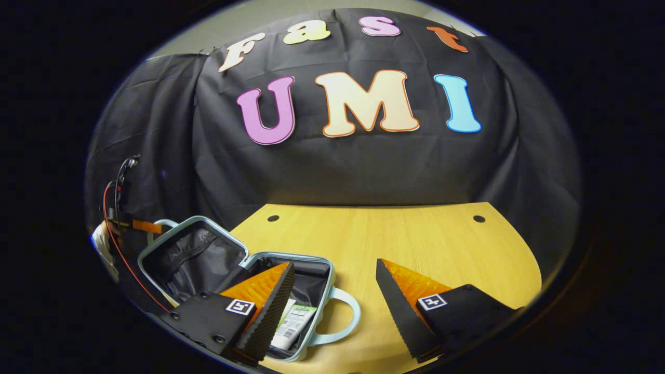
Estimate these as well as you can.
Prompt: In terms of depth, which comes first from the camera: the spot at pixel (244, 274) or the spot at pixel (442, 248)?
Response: The spot at pixel (244, 274).

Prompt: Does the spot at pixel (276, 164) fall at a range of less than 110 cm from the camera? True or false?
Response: True.

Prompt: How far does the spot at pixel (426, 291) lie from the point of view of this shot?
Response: ~8 cm.

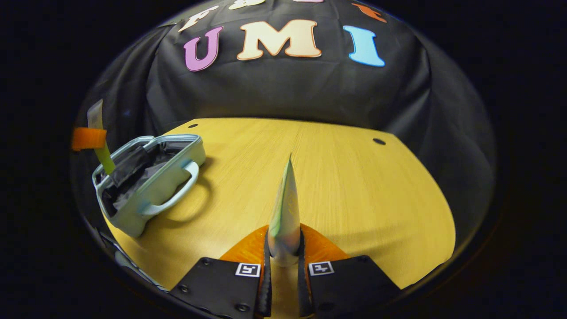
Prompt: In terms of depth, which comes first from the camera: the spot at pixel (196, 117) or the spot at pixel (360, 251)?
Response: The spot at pixel (360, 251).

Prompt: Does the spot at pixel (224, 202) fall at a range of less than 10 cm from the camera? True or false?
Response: False.

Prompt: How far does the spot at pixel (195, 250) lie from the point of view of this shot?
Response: ~14 cm.

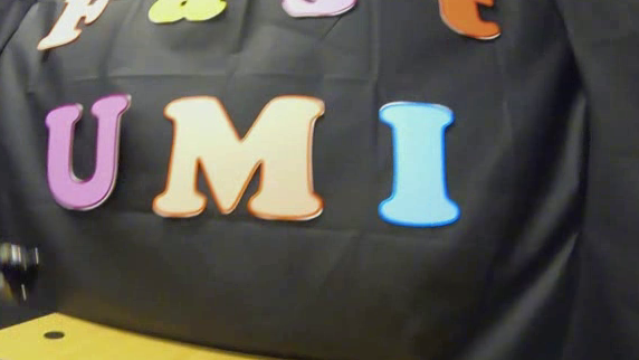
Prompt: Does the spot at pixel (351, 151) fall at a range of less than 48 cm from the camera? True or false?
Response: False.

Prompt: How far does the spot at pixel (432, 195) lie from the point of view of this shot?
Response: ~73 cm.

